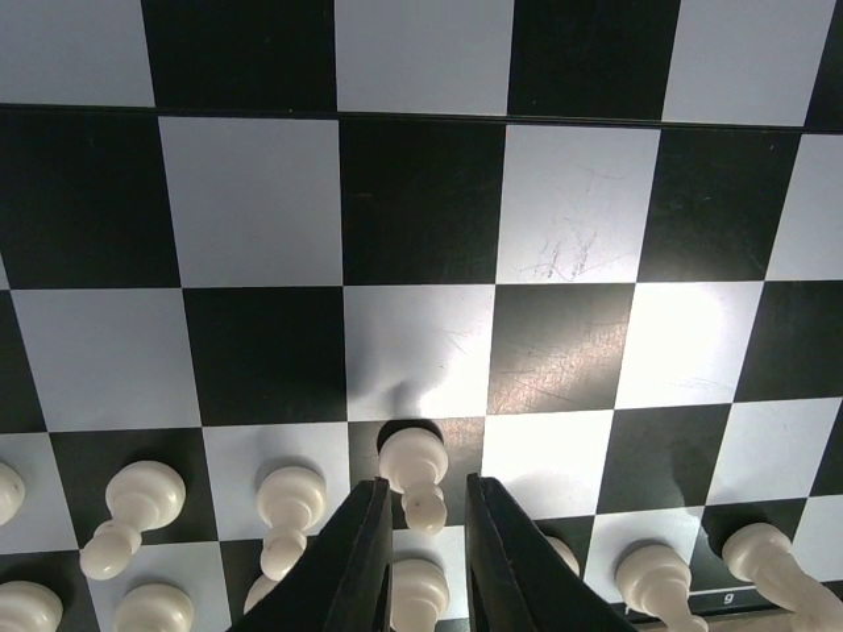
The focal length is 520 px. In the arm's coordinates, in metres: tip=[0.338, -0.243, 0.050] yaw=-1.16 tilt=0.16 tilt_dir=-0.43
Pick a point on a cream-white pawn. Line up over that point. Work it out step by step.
Cream-white pawn: at (145, 494)
Where the gripper would land: (422, 465)
Offset right in the image ≈ -0.059 m
Offset up in the image ≈ -0.005 m
Image right, in the arm's axes = (cos(yaw), sin(yaw)) = (cos(-1.16), sin(-1.16)) = (0.399, -0.917)
Image up, in the arm's axes = (-sin(yaw), cos(yaw)) = (0.917, 0.399)
Move = offset right · image right + offset up · image up = -0.059 · (0.399, -0.917) + (-0.005) · (0.917, 0.399) = (-0.028, 0.052) m
New position = tip + move = (0.338, -0.243) + (-0.028, 0.052) = (0.310, -0.191) m
Distance to move = √((-0.028)² + 0.052²) = 0.059 m
Lined up to begin with (within 0.02 m)? 0.059 ≥ 0.02, so no
